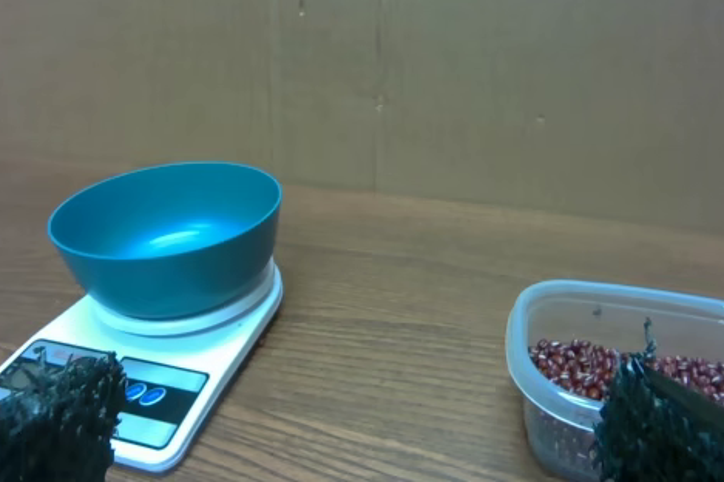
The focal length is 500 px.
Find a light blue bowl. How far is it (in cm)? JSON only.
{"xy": [164, 234], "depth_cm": 44.7}
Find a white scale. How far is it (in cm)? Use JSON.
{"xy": [181, 356], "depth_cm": 34.2}
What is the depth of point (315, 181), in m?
0.685
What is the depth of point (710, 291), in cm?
45.4
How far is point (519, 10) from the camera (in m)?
0.535
